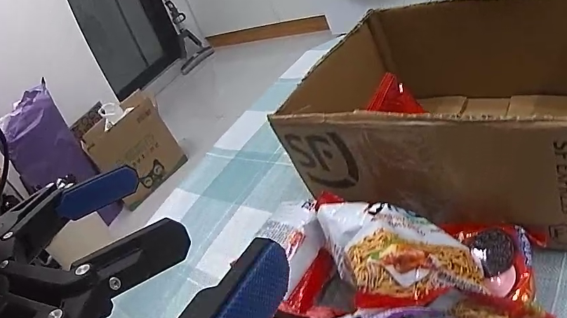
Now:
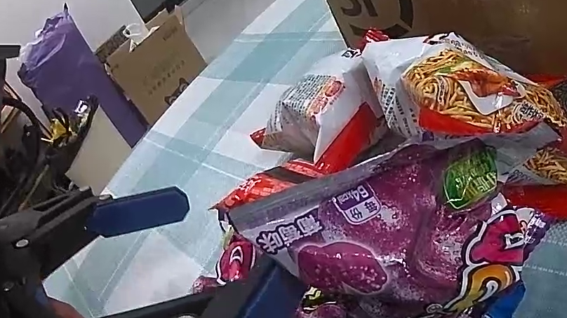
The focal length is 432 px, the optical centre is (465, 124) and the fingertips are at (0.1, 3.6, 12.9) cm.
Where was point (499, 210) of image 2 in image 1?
out of view
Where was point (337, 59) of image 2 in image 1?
[298, 209]
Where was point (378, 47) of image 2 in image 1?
[330, 211]
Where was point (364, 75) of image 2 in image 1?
[320, 229]
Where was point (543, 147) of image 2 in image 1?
[457, 302]
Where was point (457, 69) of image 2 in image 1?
[384, 254]
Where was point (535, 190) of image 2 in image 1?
out of view
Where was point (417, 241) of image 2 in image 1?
out of view
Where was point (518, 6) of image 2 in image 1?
[443, 174]
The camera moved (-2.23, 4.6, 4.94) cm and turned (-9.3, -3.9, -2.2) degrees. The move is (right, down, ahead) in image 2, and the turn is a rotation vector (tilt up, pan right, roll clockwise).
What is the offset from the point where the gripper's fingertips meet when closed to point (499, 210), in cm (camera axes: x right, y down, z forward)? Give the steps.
Match in image 1: out of view, so can't triangulate
Depth ≈ 14.2 cm
Right of the camera = (x − centre x) × depth / focal length = (499 − 465) × 14.2 / 432 = 1.1 cm
Down from the camera = (y − centre y) × depth / focal length = (210 − 124) × 14.2 / 432 = 2.8 cm
Offset = (right, down, depth) − fingertips = (1.1, 2.8, 14.2) − (0.1, 3.6, 12.9) = (1.0, -0.8, 1.3) cm
Is that point where the fingertips would close? maybe
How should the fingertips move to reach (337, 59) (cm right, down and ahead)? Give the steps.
Match in image 1: (298, 209)
Lens distortion: too large to triangulate
Depth ≈ 23.7 cm
Right of the camera ≈ -7.3 cm
Down from the camera ≈ -3.7 cm
Offset = (right, down, depth) − fingertips = (-7.3, -3.7, 23.7) − (0.1, 3.6, 12.9) = (-7.4, -7.3, 10.8) cm
Is that point where the fingertips would close? no
